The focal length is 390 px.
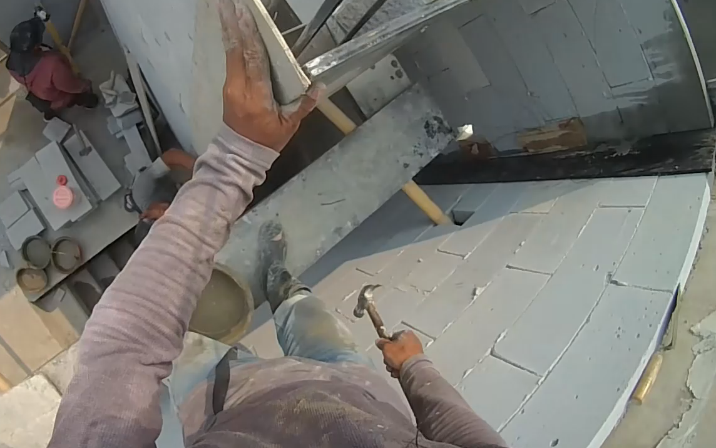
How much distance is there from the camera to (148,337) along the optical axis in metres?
0.323

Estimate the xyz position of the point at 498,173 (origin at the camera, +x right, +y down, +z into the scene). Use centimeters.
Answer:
(71.3, -22.8, 183.5)

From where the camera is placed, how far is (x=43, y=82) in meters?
1.518

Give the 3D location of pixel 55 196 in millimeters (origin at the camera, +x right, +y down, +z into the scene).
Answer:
(-1900, -120, 1900)

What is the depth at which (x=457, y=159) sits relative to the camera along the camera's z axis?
83.69 inches

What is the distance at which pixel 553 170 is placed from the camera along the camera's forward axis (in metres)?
1.517

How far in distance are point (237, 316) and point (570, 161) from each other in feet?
4.809

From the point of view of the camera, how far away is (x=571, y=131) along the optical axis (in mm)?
1517

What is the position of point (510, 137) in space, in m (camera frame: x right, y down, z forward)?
(0.816, -0.418, 1.875)

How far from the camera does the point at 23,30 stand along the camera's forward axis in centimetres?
123.9

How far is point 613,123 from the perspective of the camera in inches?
51.45

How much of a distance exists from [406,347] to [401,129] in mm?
1100

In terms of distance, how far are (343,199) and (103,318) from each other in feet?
3.990

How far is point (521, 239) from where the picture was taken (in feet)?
4.252

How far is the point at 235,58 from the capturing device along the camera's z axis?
341 mm

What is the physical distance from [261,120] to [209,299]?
1099 mm
